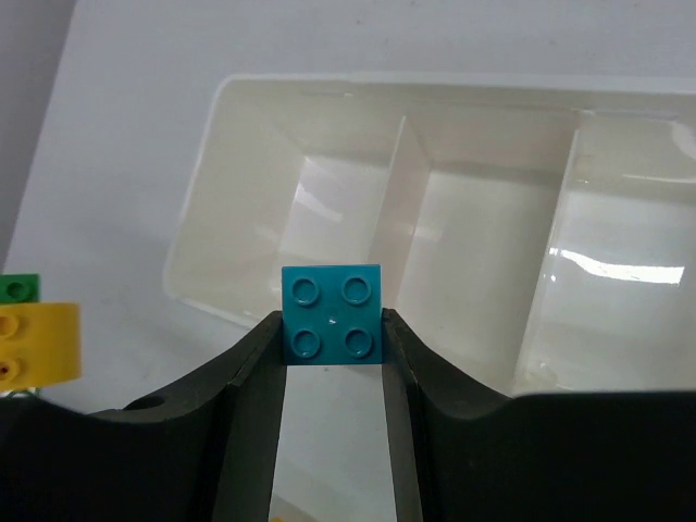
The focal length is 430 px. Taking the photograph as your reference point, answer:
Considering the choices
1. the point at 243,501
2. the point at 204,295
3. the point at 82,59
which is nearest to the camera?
the point at 243,501

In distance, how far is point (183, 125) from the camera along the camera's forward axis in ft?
1.349

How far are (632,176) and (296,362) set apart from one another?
20.4cm

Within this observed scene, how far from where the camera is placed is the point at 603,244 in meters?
0.237

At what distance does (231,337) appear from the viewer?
347 millimetres

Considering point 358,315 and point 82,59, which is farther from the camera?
point 82,59

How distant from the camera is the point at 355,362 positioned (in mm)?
133

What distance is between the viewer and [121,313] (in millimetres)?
410

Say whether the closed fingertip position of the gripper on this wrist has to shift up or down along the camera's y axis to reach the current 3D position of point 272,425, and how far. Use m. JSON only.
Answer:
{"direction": "down", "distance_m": 0.024}

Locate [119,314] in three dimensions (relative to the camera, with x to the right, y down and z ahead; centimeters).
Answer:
(-22.3, 4.9, 41.1)

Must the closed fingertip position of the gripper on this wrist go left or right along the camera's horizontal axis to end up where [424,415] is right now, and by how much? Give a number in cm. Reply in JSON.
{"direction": "right", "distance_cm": 1.7}

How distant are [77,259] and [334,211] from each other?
31.0 cm

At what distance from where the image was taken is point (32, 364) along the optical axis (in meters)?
0.159

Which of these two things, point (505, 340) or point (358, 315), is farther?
point (505, 340)

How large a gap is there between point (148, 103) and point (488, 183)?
360 millimetres

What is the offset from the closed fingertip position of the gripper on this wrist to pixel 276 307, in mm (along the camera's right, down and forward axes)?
(-49, 13, 171)

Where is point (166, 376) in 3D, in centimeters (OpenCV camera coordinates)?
(-15.9, 9.8, 37.1)

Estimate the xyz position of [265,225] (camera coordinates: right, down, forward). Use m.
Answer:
(-0.062, -0.028, 0.318)

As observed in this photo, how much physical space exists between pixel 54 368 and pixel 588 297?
258mm

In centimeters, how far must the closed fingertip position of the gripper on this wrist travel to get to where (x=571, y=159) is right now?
13.1

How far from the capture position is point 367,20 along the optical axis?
33.6cm

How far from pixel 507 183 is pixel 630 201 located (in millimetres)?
67

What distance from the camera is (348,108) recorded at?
24.9cm

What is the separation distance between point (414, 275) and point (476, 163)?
3.17 inches

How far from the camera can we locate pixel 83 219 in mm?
460

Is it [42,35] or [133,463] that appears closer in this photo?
[133,463]

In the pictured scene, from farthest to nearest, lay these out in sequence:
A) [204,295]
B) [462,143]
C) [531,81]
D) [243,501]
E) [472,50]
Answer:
1. [472,50]
2. [204,295]
3. [462,143]
4. [531,81]
5. [243,501]
